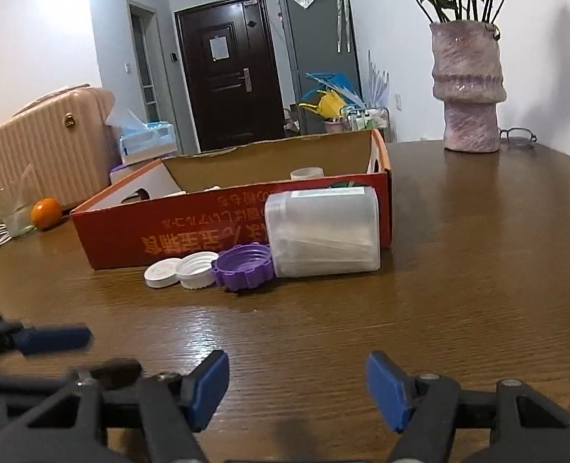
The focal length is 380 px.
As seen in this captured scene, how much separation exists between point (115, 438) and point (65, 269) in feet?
1.054

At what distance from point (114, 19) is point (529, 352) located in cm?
364.5

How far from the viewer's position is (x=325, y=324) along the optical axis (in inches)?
9.55

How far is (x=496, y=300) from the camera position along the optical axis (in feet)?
0.755

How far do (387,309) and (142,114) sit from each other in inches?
143.15

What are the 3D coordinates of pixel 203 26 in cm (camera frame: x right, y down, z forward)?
(-106.1, -267.4, 430.3)

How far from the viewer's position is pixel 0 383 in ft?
0.386

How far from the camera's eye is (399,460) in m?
0.055

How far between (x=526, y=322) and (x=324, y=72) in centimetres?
307.1

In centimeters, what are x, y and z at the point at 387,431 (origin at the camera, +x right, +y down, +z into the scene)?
(4.8, 9.3, 15.4)

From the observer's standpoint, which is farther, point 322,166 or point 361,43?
point 361,43

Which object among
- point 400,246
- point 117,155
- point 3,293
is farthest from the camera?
point 117,155

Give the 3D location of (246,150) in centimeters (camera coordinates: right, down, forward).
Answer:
(-5.6, -11.8, 53.5)

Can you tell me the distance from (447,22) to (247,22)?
4492 mm

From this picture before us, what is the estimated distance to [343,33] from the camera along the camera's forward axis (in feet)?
9.223

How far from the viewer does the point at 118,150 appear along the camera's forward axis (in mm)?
710

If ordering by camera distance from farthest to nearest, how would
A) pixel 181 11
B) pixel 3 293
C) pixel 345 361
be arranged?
pixel 181 11 > pixel 3 293 > pixel 345 361

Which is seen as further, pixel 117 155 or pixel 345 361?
pixel 117 155

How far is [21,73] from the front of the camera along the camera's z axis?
7.948 ft

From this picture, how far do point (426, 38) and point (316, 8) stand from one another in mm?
1830

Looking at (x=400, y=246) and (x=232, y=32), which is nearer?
(x=400, y=246)

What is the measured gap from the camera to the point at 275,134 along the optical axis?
486.9cm

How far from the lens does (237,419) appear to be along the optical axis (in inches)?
7.01
